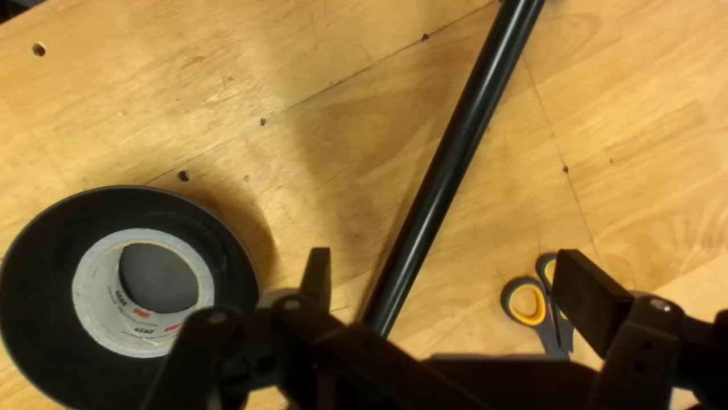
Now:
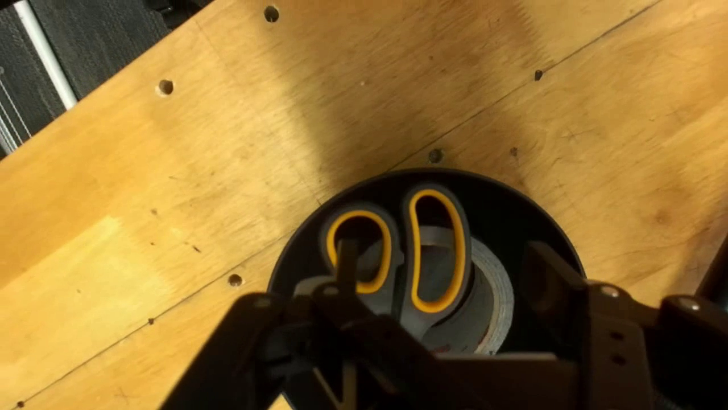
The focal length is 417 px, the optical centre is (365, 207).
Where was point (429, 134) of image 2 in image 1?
[177, 158]
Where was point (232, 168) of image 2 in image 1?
[4, 173]
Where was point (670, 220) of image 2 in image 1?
[365, 238]
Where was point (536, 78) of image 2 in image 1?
[261, 124]
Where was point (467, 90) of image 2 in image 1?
[207, 128]
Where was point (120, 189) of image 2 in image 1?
out of view
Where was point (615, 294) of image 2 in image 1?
on the gripper
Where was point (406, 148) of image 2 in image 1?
[159, 169]
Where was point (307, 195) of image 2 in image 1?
hidden
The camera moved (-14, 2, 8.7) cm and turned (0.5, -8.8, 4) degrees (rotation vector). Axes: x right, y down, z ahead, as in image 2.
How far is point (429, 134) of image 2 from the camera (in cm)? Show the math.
In image 1: (177, 158)
Lens distortion: small
Without the rotation = (177, 158) rotated by (-0.5, 8.8, -4) degrees = (247, 175)
Disparity in x = 247 - 429 = -182 px
Pixels from centre = 247 - 365 = -118 px
Depth = (focal length * move right - pixels from centre * move ahead) / disparity = (417 * (-14) - (-118) * 8.7) / (-182) = (-5838 - (-1026.6)) / (-182) = -4811.4 / (-182) = 26.4 cm
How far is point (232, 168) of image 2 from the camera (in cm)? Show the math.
In image 1: (4, 173)
Lens distortion: small
Without the rotation = (4, 173) rotated by (-0.5, 8.8, -4) degrees = (103, 201)
Disparity in x = 103 - 232 = -129 px
Pixels from centre = 103 - 365 = -262 px
Depth = (focal length * move right - pixels from centre * move ahead) / disparity = (417 * (-14) - (-262) * 8.7) / (-129) = (-5838 - (-2279.4)) / (-129) = -3558.6 / (-129) = 27.6 cm
